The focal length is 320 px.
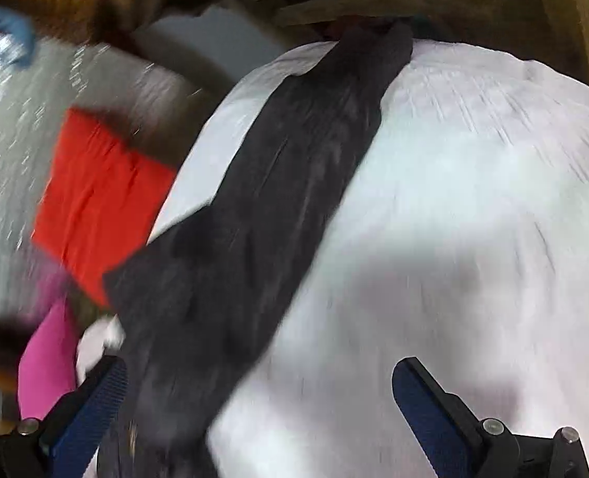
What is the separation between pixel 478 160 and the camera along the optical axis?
0.438 ft

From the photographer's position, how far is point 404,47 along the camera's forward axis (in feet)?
0.607

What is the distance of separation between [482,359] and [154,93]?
0.787 metres

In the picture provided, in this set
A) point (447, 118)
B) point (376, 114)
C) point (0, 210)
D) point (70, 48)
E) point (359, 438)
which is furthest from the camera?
point (0, 210)

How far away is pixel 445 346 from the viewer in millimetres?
121

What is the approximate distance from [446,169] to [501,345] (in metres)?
0.087

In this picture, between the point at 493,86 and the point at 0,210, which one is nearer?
the point at 493,86

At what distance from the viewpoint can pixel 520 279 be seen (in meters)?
0.106

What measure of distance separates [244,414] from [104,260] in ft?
1.863

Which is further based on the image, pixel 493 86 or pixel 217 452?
pixel 217 452

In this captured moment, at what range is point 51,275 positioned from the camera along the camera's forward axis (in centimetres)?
76.1

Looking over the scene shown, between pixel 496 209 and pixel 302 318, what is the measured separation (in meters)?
0.115

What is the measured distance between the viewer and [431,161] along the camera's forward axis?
153 mm

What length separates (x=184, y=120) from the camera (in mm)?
729

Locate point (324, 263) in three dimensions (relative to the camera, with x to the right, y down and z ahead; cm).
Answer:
(1.7, 1.3, 17.5)

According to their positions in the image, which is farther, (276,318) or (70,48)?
(70,48)

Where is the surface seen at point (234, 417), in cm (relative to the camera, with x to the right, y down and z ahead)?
(-3.8, 11.9, 18.8)

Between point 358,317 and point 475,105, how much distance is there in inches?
5.00

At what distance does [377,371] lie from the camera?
0.423 feet

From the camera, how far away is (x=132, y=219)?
579 mm

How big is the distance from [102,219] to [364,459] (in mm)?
651

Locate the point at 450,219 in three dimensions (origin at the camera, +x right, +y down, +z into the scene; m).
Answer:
(0.073, -0.010, 0.137)

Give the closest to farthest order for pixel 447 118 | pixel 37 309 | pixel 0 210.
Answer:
1. pixel 447 118
2. pixel 0 210
3. pixel 37 309
